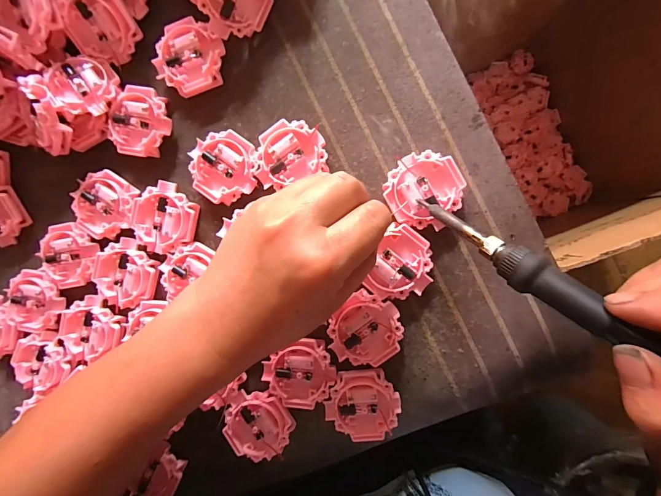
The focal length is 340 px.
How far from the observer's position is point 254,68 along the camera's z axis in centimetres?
26.8

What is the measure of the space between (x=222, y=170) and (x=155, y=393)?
156 mm

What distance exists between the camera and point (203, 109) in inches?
10.86

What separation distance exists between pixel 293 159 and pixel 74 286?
8.50 inches

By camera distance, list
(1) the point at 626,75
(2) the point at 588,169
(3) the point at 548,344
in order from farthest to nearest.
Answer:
(2) the point at 588,169 → (1) the point at 626,75 → (3) the point at 548,344

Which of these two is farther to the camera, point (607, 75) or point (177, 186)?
point (607, 75)

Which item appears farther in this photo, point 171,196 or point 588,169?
point 588,169

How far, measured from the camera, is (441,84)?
24.6cm

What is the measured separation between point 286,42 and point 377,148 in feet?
0.353

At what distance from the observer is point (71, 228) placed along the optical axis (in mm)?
281

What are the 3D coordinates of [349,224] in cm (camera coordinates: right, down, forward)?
(1.0, -1.2, 17.2)

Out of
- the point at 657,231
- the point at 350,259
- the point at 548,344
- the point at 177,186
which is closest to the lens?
the point at 350,259

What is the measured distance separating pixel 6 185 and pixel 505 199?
40.5 centimetres

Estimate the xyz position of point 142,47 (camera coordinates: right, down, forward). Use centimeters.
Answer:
(-15.3, -16.3, 27.8)

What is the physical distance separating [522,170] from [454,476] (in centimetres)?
70.8

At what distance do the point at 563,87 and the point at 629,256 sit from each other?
0.435 m

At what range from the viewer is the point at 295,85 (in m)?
0.263

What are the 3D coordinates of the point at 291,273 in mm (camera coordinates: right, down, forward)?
(-18, 12, 161)

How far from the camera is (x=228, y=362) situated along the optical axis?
0.187m

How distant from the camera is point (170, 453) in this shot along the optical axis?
0.277 meters

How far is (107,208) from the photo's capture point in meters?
0.276

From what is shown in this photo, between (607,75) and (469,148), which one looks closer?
(469,148)

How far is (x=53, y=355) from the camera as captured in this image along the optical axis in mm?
287
